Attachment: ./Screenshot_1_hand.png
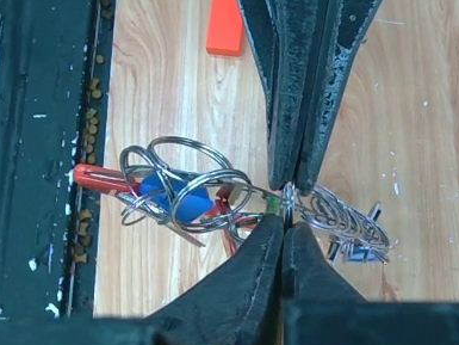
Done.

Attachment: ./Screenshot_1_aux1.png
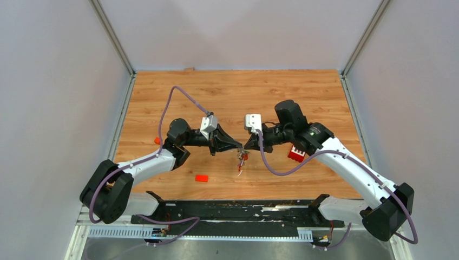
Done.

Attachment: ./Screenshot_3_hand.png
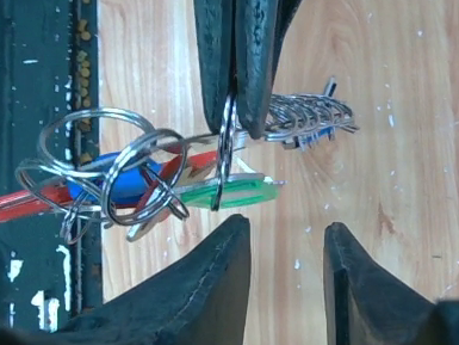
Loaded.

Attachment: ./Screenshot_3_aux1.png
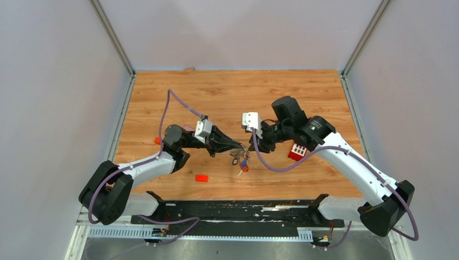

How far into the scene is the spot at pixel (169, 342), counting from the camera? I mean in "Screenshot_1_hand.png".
0.043 m.
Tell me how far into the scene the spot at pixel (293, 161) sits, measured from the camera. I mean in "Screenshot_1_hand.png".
0.131 m.
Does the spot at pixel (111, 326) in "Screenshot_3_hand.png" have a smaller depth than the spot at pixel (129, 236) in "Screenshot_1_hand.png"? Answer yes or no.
Yes.
